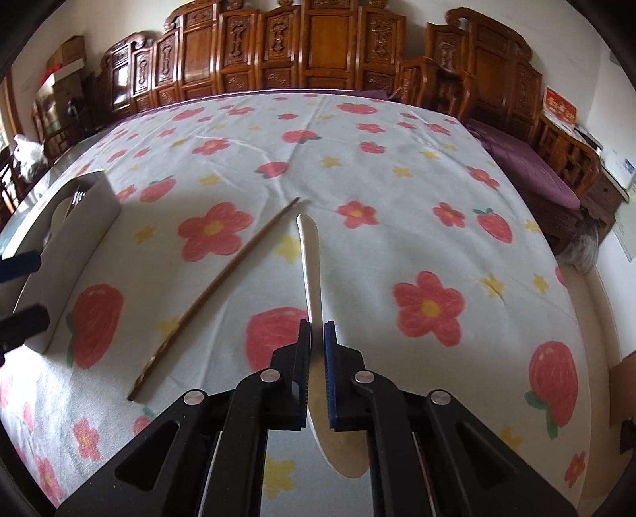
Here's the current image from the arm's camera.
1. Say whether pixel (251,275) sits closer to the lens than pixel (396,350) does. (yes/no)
no
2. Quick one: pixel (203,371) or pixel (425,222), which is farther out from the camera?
pixel (425,222)
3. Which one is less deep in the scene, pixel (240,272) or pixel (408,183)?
pixel (240,272)
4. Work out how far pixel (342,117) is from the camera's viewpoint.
35.5cm
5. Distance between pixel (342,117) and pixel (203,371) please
40.5cm
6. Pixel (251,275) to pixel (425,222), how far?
15.3cm
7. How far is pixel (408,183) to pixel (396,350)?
18.1cm
